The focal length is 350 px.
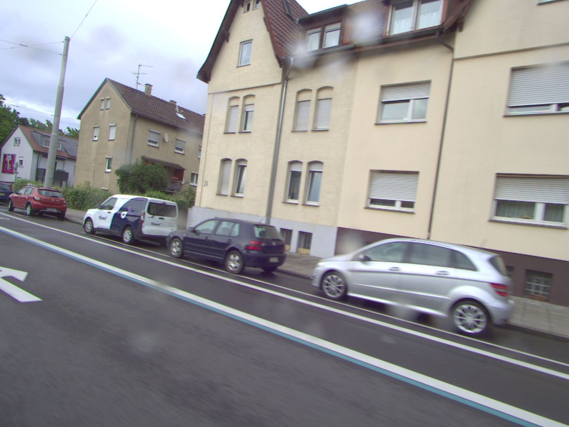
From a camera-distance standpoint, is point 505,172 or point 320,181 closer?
point 505,172

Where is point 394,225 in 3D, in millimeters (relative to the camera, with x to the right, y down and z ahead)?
(4100, 427, 13004)

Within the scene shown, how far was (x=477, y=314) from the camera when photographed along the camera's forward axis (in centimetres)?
621

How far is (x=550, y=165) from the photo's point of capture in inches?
401

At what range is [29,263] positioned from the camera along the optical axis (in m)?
7.25

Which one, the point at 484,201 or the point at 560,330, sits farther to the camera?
the point at 484,201

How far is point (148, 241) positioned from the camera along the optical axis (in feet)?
48.3

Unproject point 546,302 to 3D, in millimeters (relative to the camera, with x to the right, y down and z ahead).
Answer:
(7535, 2479, 9968)

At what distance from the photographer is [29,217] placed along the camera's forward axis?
1806 cm

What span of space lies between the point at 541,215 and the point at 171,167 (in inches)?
1096

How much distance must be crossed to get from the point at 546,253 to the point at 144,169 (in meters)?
25.9

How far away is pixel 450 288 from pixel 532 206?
6.50 metres

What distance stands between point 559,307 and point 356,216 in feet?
22.6

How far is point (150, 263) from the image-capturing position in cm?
940

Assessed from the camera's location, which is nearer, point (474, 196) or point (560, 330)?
point (560, 330)

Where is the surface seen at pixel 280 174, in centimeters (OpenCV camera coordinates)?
(-19, -178, 1654)

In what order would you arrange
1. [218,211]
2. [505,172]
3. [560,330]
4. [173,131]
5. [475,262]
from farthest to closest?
1. [173,131]
2. [218,211]
3. [505,172]
4. [560,330]
5. [475,262]

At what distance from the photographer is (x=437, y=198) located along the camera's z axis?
12.0 m

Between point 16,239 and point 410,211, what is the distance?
12.8 meters

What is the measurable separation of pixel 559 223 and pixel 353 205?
21.6 ft

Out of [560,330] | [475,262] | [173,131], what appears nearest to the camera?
[475,262]

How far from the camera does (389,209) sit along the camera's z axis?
43.9ft

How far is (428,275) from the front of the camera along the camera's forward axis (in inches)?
266
